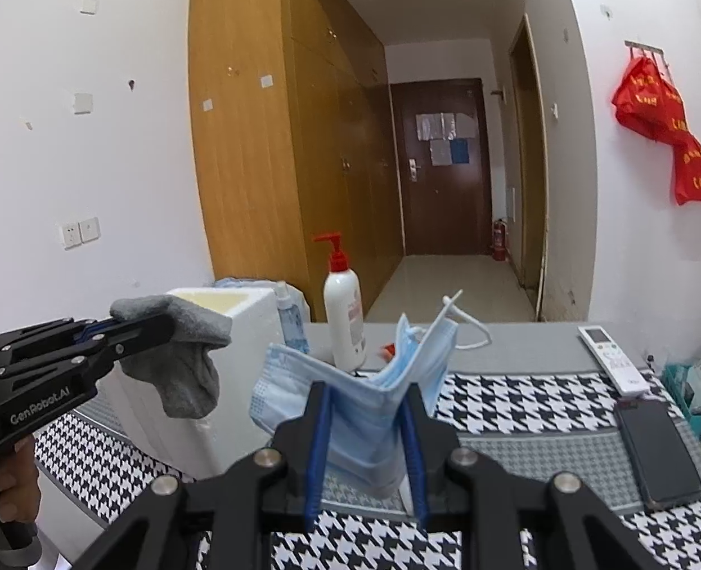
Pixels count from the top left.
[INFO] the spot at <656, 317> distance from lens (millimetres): 1067
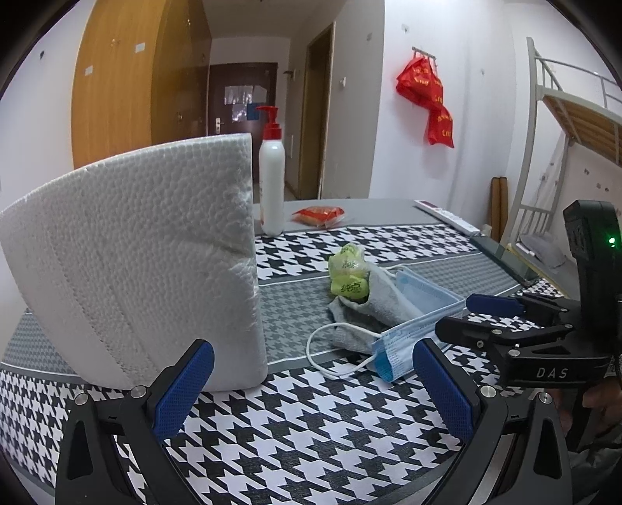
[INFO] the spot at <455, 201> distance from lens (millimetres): 1650
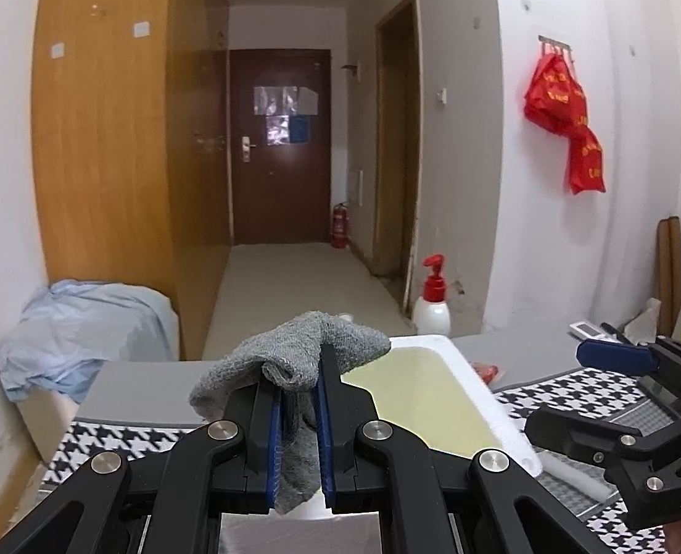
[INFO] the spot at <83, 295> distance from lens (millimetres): 1204
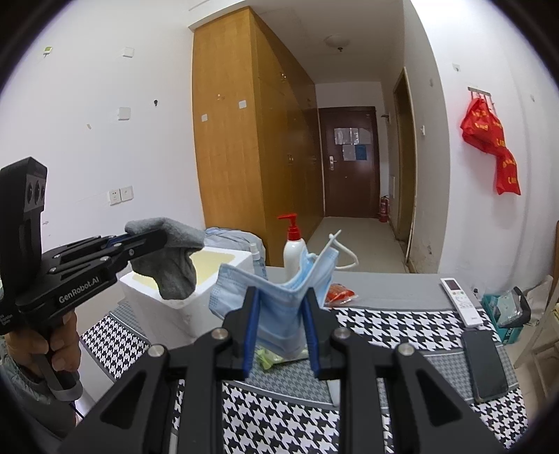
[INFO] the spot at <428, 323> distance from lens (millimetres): 332
